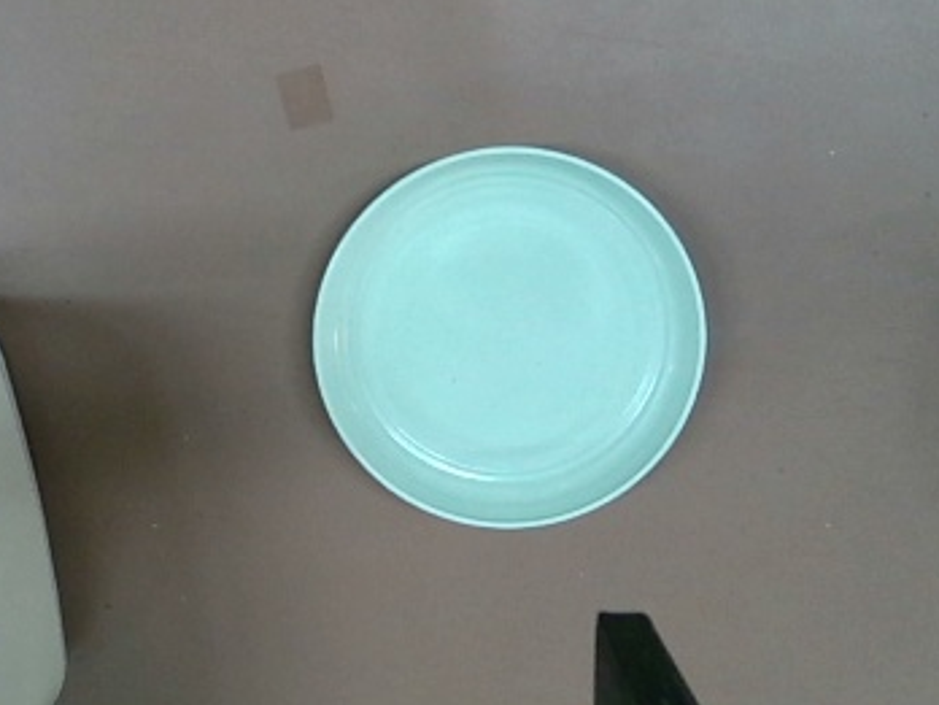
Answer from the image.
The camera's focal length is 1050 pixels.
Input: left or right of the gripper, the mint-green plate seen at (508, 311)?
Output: Right
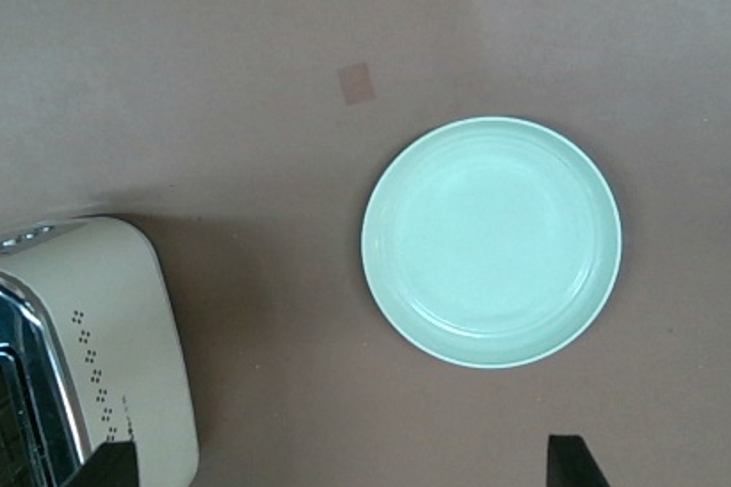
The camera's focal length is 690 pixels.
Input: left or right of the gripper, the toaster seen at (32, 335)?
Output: Left
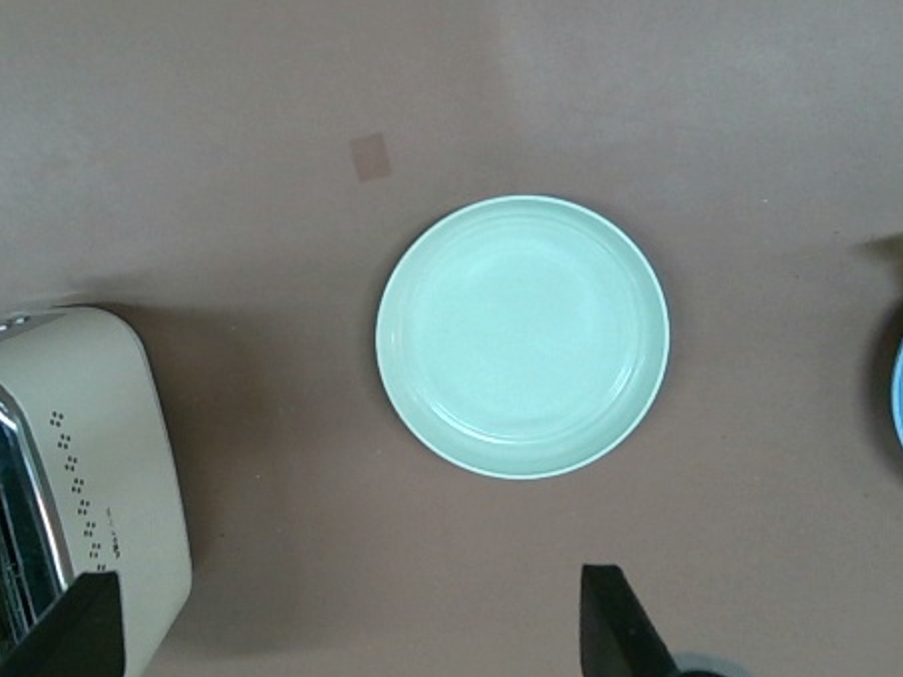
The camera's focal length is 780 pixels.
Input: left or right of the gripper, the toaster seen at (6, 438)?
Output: Left
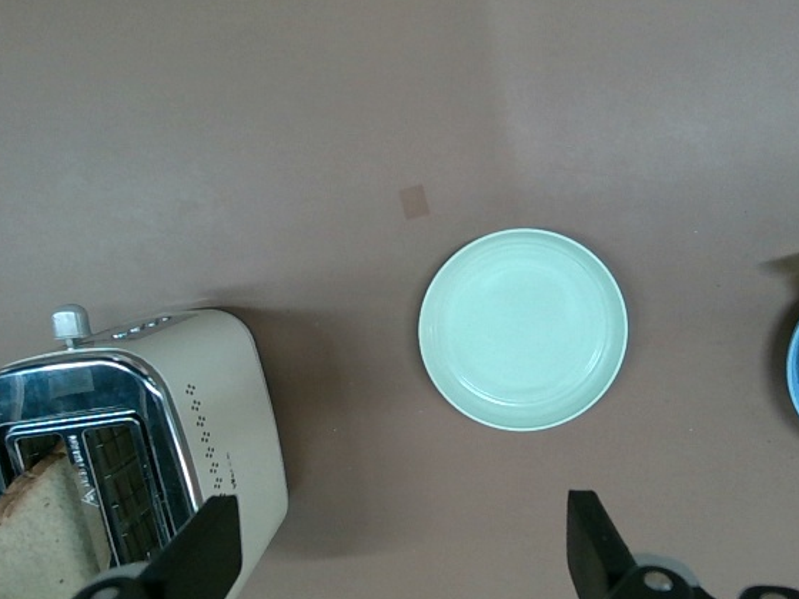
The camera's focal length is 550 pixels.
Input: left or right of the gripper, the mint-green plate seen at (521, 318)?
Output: Right
